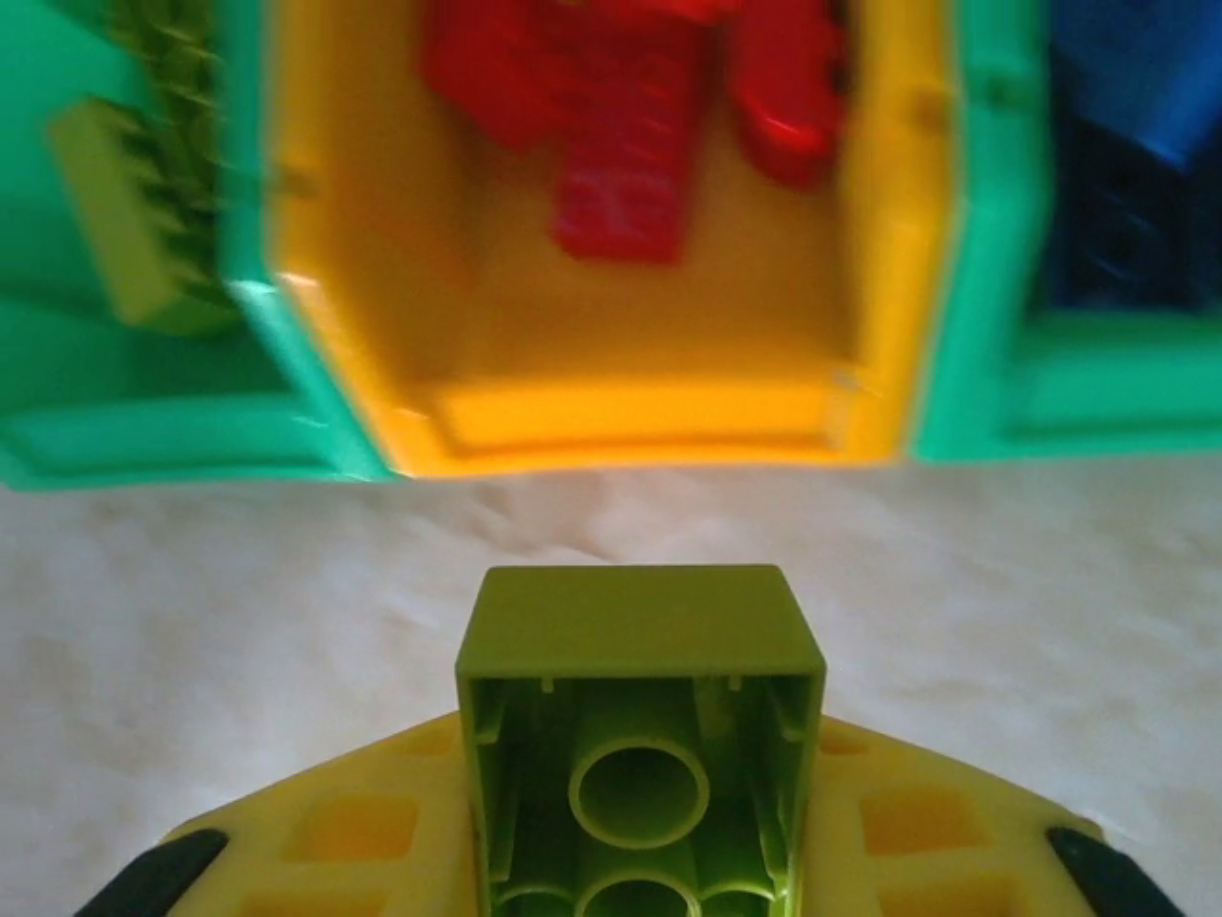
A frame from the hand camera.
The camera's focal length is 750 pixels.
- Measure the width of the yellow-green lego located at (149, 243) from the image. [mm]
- 26 mm
